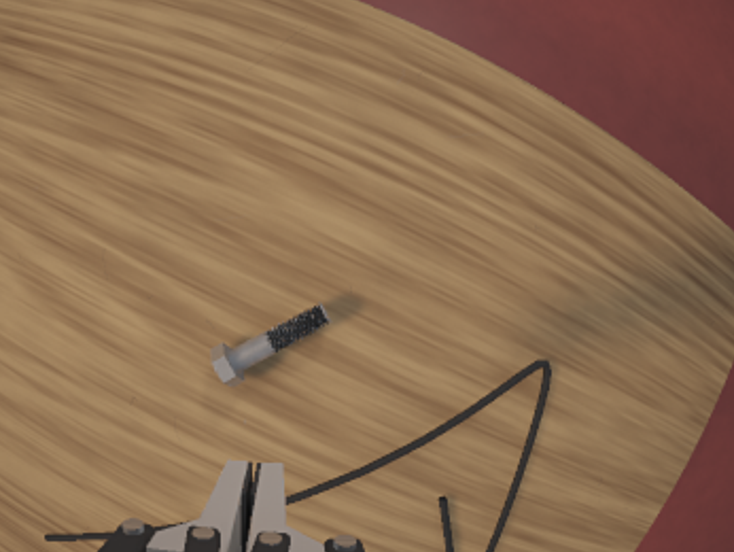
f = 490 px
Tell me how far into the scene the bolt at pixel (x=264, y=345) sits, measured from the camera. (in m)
Estimated at 0.218 m.
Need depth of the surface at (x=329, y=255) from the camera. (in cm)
Maybe 23.4 cm.
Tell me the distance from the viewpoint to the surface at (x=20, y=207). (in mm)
It's 218 mm away.
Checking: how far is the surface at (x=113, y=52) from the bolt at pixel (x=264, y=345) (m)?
I get 0.179 m.
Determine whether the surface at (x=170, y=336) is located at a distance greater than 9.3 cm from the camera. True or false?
True
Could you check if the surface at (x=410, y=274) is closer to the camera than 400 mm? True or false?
True
